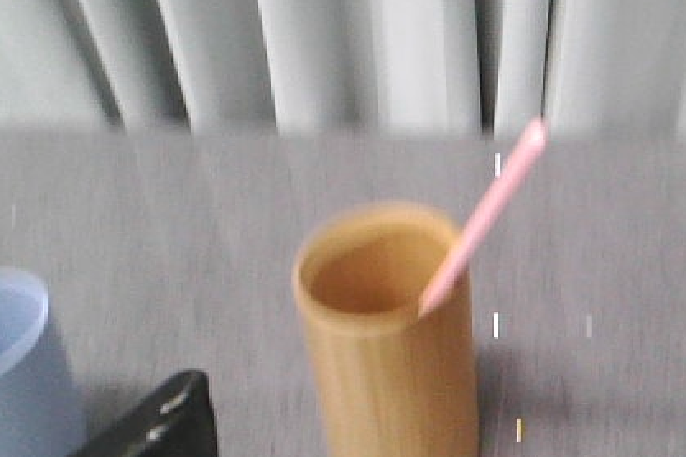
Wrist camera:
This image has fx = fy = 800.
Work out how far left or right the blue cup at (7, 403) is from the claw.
My estimate is 8.0 in left.
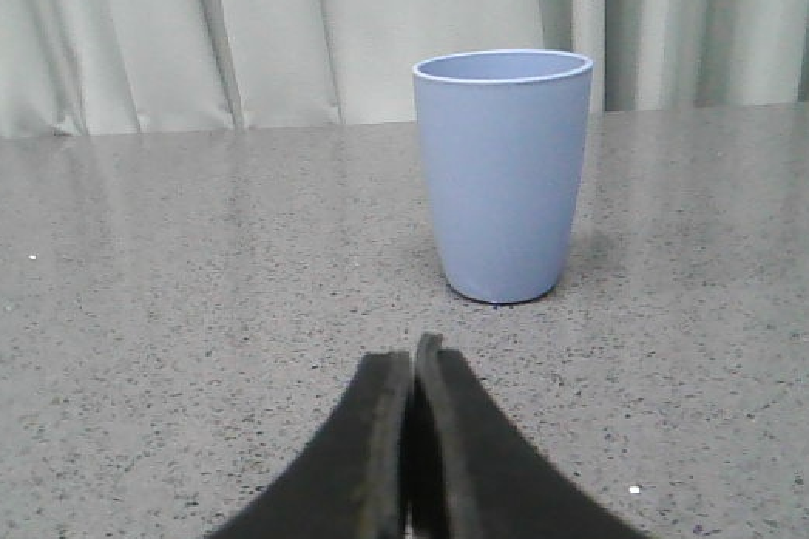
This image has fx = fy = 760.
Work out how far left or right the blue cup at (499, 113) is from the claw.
My estimate is 1.5 in right.
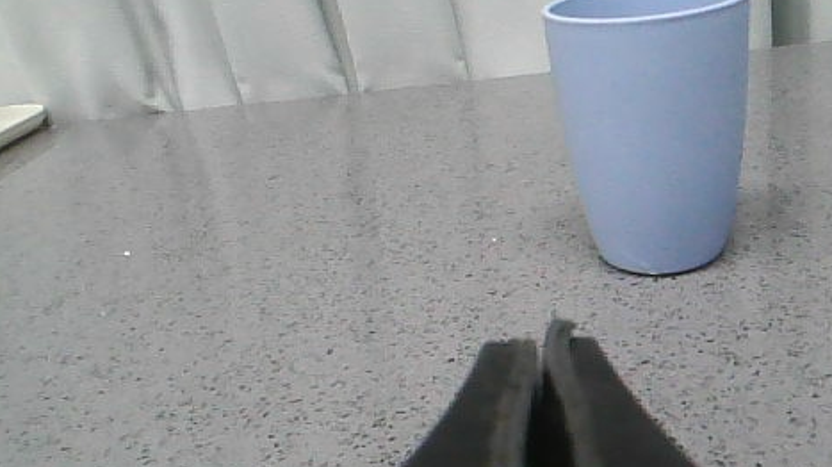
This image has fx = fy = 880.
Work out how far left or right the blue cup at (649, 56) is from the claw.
My estimate is 1.6 in right.
